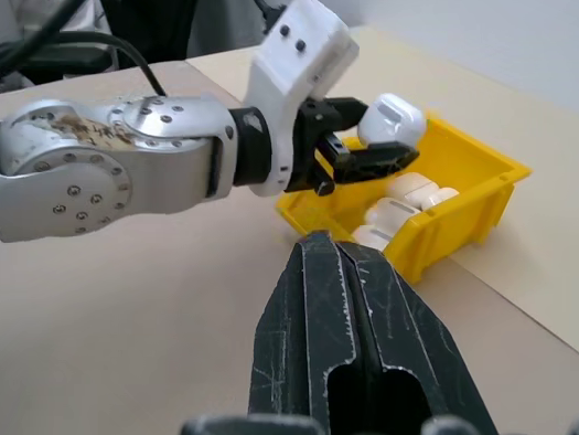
Pixel (x=330, y=315) has a depth from the camera of 0.065 metres.
The distance from the camera to pixel (x=431, y=367) is 0.059 metres.
Along the camera's viewing axis, pixel (x=415, y=225) is 0.296 metres out.
Comparing pixel (x=30, y=385) and pixel (x=340, y=298), the more distant object is pixel (x=30, y=385).
Along the optical axis, pixel (x=25, y=10) lies beyond pixel (x=452, y=295) by 0.559 metres.
The real-world distance between pixel (x=30, y=385) and pixel (x=340, y=298) is approximately 0.281 metres.
